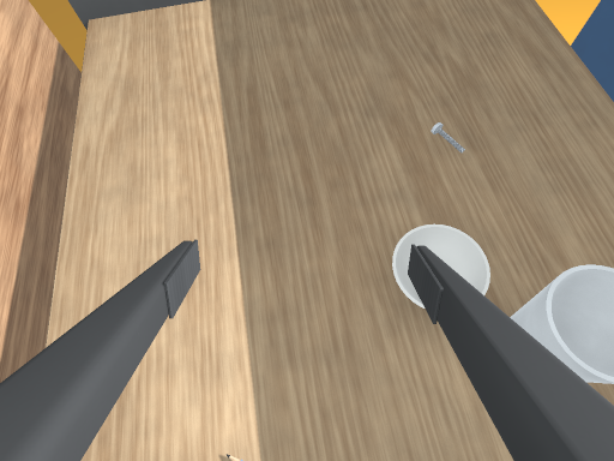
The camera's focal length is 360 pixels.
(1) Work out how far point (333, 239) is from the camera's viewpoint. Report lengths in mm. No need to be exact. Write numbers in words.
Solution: Three hundred eighty millimetres.
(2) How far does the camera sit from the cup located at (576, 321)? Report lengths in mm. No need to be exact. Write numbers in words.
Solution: Two hundred ninety-two millimetres.
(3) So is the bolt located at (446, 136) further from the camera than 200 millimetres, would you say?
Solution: Yes.
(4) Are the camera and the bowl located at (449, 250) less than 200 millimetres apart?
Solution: No.
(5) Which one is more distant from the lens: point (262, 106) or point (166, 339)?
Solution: Point (262, 106).
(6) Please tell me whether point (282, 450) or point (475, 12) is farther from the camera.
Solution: Point (475, 12).
